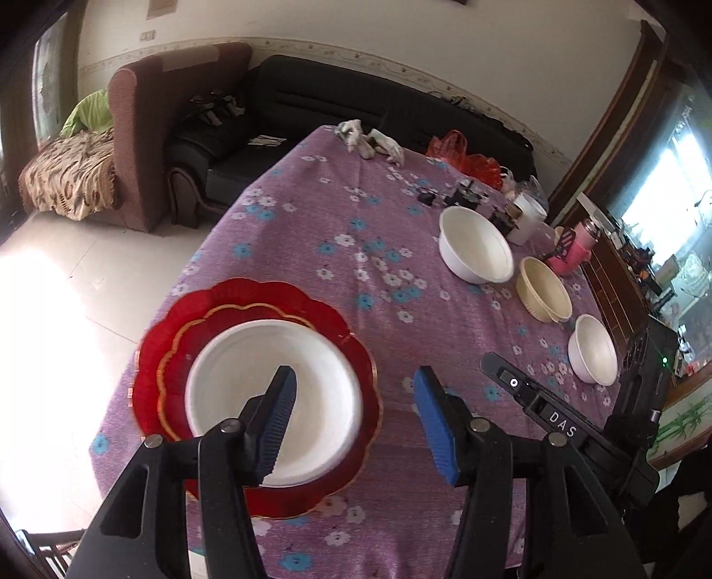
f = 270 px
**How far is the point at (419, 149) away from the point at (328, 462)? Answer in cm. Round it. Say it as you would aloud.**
One hundred fifty-five centimetres

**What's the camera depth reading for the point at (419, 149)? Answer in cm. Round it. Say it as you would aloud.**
One hundred thirty-three centimetres

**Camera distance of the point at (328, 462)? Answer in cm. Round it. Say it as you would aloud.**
Seventeen centimetres

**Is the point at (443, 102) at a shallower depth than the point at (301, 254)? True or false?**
False

